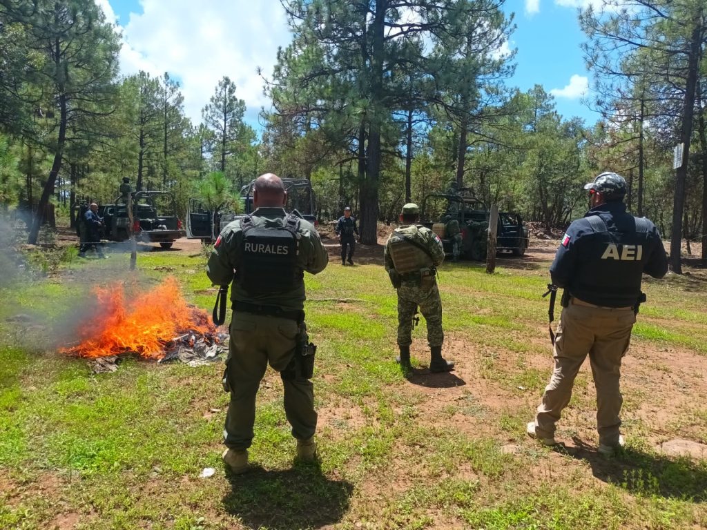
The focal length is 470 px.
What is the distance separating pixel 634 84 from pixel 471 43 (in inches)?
223

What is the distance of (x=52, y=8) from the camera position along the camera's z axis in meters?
14.4

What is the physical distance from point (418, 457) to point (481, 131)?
19842mm

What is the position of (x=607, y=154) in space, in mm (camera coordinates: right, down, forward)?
(9717, -4217, 18000)

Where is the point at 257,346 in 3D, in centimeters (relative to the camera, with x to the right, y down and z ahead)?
(-60, 51, 295)

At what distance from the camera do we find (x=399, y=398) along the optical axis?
14.3 feet

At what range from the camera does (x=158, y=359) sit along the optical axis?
5090 mm

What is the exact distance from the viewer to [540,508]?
2781 mm

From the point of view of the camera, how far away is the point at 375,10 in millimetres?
16750

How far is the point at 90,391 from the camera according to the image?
4242 mm

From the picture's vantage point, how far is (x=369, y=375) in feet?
16.2

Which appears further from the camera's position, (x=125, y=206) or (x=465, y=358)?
(x=125, y=206)

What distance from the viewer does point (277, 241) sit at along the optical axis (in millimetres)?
2846

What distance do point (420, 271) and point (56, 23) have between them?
54.4ft

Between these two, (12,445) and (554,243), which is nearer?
(12,445)

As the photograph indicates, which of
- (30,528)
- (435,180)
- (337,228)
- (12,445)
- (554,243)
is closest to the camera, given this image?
(30,528)

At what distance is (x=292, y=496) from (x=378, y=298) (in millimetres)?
6300

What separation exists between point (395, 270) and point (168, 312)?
2761mm

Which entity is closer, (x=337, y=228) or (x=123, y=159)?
(x=337, y=228)

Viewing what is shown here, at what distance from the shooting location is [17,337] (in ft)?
18.1

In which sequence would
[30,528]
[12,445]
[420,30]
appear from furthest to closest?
[420,30], [12,445], [30,528]

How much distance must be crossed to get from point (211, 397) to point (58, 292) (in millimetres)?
5530

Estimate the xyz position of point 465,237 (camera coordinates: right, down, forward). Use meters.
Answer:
(3.83, -0.96, 16.16)
